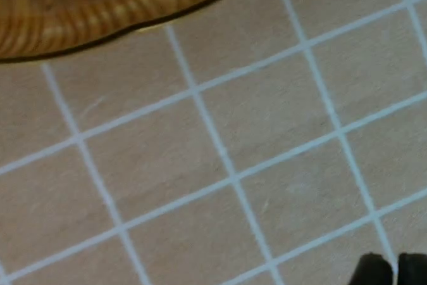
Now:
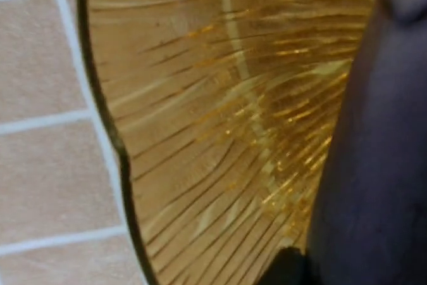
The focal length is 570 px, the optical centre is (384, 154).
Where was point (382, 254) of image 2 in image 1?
moved
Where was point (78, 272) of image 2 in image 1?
out of view
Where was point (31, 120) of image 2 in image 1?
out of view
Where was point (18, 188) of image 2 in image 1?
out of view
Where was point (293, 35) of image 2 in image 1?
out of view
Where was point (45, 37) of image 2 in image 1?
out of view
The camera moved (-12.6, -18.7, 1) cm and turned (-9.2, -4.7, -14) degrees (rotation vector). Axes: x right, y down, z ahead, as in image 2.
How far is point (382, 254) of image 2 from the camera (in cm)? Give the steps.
Match in image 1: it moved, so can't triangulate
Estimated depth: about 9.4 cm
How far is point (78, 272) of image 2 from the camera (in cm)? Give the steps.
Match in image 1: out of view, so can't triangulate
Estimated depth: about 19.3 cm
